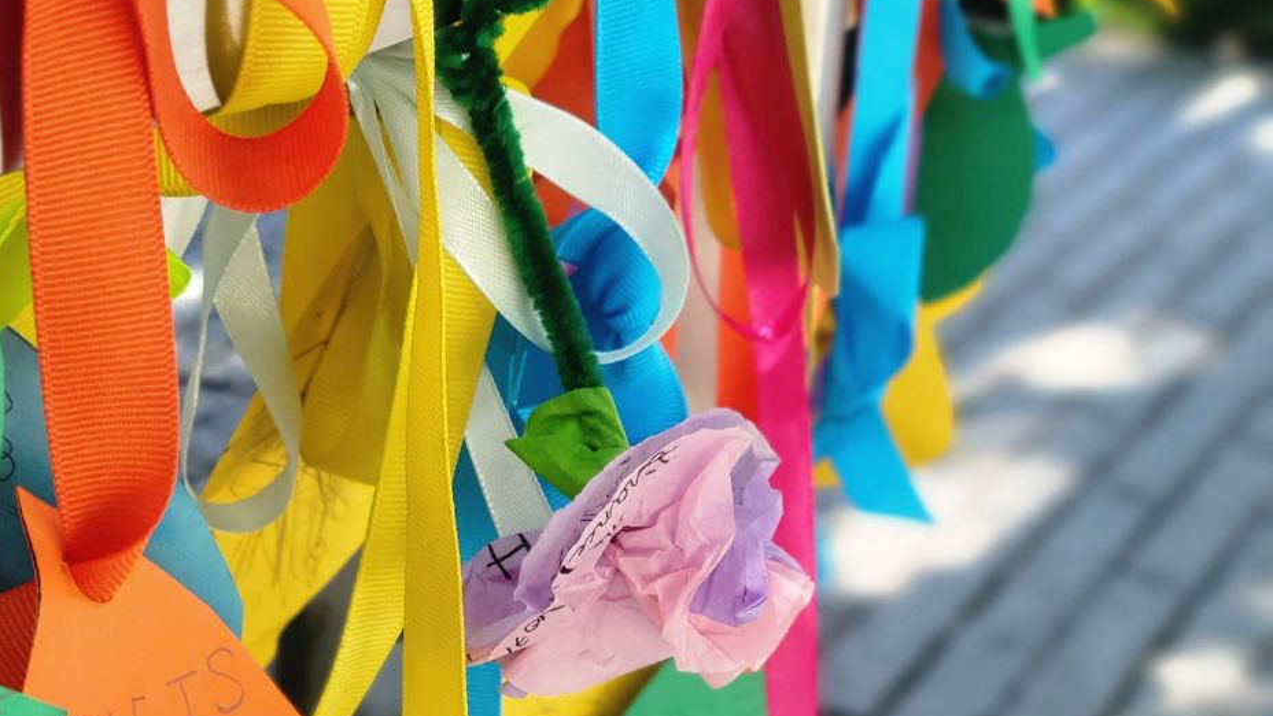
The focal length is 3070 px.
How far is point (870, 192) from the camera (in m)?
1.005
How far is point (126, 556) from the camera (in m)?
0.668
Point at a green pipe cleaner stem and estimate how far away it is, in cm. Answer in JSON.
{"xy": [501, 137], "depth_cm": 75.3}
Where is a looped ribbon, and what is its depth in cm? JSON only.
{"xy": [478, 207], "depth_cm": 76.2}
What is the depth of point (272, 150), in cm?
69.1
